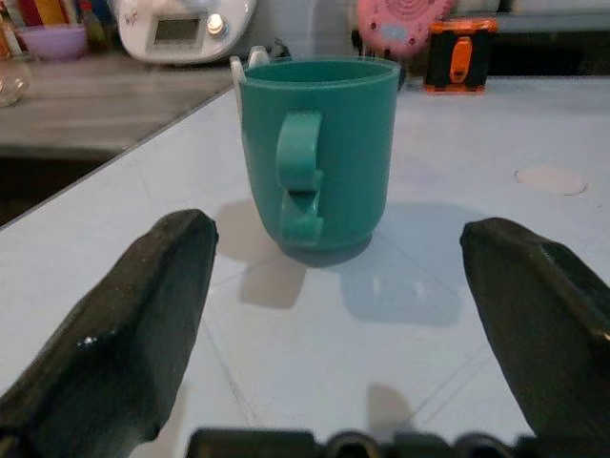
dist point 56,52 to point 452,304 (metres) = 1.132
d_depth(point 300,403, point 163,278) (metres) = 0.074
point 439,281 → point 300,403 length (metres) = 0.098
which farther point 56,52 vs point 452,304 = point 56,52
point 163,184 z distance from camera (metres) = 0.320
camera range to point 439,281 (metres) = 0.199
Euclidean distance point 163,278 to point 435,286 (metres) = 0.158
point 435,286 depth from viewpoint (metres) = 0.196
